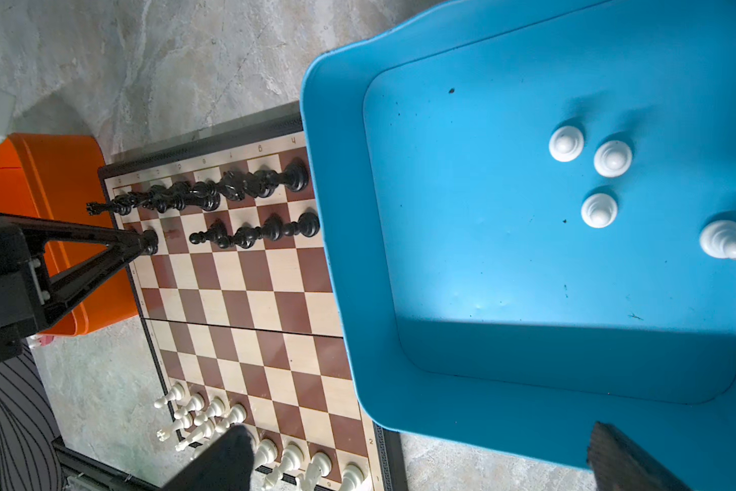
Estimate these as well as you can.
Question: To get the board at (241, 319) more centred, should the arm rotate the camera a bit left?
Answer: yes

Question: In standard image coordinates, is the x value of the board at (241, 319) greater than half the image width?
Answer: no

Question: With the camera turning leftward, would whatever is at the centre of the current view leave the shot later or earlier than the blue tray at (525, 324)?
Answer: later

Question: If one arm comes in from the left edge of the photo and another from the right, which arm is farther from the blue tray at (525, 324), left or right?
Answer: left

